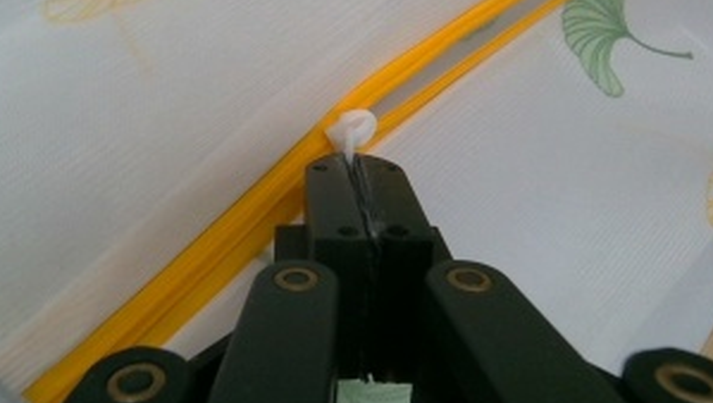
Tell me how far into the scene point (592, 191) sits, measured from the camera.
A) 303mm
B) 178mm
B
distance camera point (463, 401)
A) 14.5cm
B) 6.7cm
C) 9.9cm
B
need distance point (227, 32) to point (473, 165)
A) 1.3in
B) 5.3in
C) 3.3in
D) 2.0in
C
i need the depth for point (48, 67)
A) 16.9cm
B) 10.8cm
B
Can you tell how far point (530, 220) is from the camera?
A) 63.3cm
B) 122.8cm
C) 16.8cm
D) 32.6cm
C
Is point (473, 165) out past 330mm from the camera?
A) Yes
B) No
B
